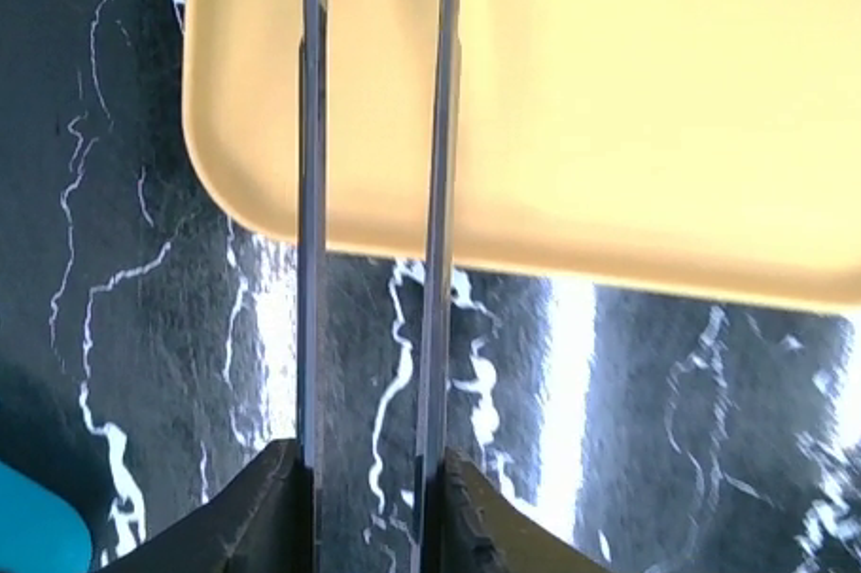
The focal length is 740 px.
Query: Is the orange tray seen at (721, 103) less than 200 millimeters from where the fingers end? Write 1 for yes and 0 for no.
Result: 1
